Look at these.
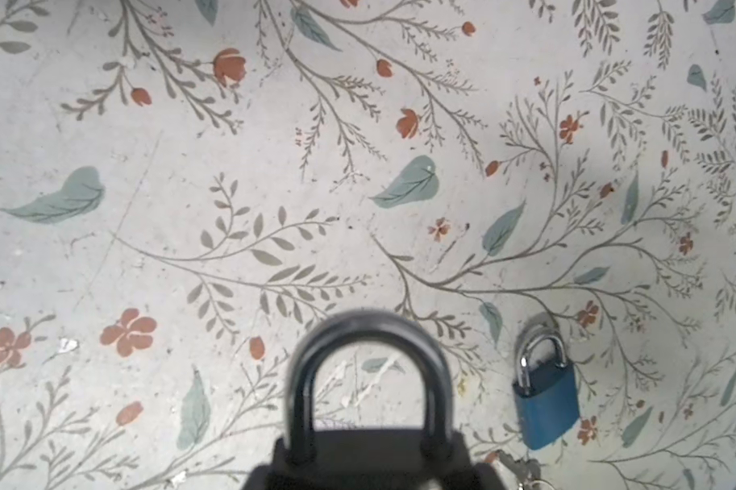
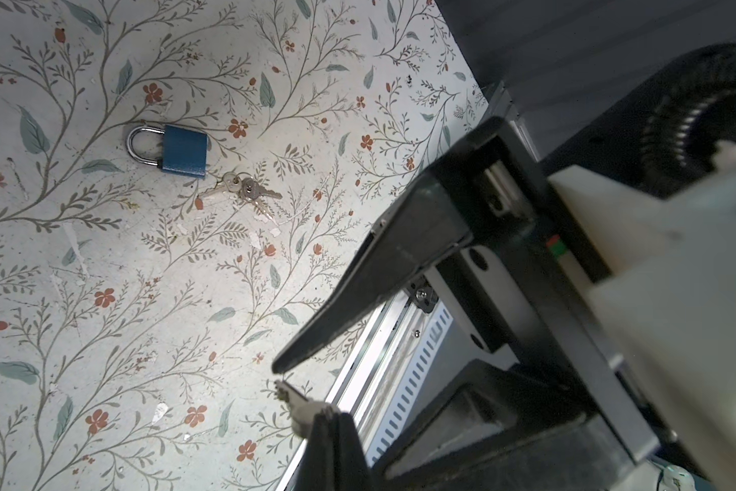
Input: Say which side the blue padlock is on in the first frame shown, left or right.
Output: Right.
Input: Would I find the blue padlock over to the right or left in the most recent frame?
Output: Left.
